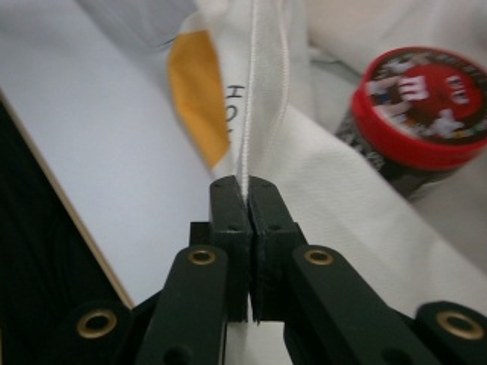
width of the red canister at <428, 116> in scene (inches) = 2.4
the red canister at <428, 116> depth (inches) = 5.7
